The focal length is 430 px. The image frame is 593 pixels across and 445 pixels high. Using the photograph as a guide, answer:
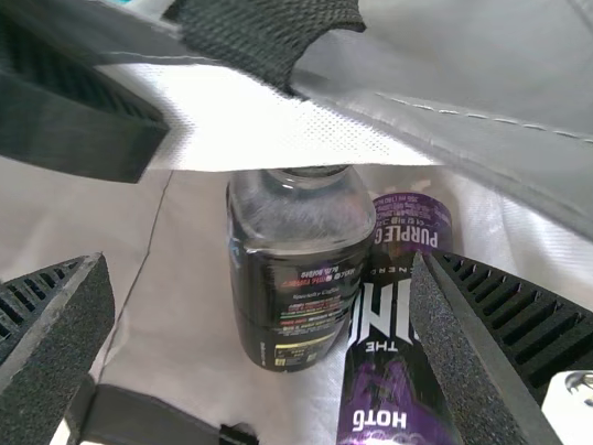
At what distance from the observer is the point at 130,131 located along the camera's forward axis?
125 mm

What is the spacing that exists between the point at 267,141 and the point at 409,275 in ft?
0.400

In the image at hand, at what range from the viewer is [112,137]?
0.122 m

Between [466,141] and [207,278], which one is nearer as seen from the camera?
[466,141]

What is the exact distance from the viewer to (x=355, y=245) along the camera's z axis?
0.610ft

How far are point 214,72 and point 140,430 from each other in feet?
0.512

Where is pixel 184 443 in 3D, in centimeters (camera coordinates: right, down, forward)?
(-5.3, 10.4, 19.8)

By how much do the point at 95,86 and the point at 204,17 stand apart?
0.047m

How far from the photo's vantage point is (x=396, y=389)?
192mm

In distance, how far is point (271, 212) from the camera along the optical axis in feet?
0.584

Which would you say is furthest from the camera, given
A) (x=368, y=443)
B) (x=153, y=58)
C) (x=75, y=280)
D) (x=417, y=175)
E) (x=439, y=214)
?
(x=417, y=175)

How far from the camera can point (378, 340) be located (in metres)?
0.208

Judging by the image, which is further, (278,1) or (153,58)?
(153,58)

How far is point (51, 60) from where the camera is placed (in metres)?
0.117

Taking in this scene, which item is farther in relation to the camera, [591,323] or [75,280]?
[75,280]

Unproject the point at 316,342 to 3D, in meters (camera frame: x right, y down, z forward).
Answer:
(0.011, 0.066, 0.236)

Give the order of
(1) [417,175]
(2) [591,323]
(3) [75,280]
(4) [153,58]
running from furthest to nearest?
(1) [417,175], (4) [153,58], (3) [75,280], (2) [591,323]

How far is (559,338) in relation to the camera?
0.076 m

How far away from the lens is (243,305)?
219 mm

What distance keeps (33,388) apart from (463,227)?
263 mm

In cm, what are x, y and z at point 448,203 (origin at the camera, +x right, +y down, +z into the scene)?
(10.5, -1.3, 30.1)

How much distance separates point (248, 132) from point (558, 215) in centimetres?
8.8

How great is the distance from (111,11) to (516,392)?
0.403ft
